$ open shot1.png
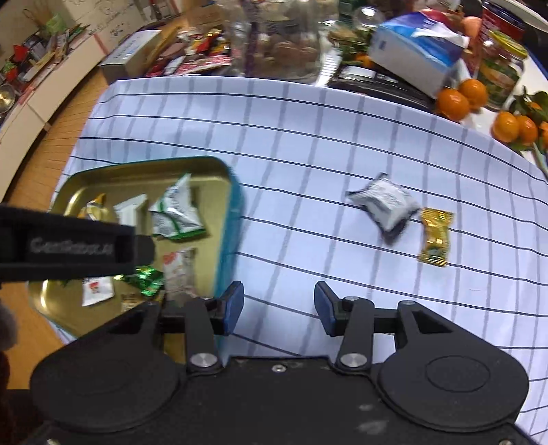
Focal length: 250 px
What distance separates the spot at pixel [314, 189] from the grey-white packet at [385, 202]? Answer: 2.9 inches.
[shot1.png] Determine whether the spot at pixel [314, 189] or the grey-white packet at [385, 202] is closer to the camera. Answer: The grey-white packet at [385, 202].
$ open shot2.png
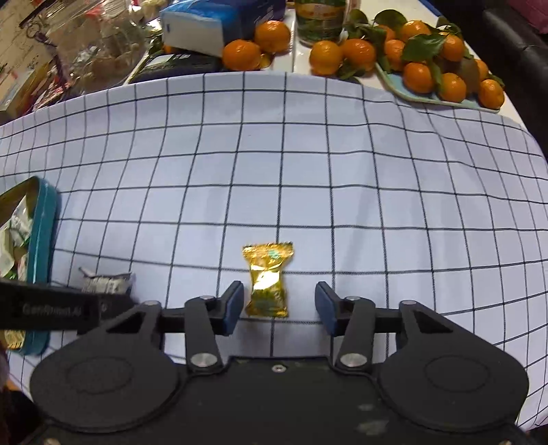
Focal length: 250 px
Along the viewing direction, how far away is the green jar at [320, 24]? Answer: 9.7 inches.
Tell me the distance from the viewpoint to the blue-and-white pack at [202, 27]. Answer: 8.3 inches.
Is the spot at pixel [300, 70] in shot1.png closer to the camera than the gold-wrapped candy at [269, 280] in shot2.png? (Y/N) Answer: N.
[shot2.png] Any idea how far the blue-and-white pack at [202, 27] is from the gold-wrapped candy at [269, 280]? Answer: 10.8 inches.
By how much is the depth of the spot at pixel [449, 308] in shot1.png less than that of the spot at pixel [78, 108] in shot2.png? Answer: 1.6 inches.
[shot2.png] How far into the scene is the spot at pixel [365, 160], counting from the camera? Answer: 8.3 inches.
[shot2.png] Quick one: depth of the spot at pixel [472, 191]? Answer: 7.7 inches.
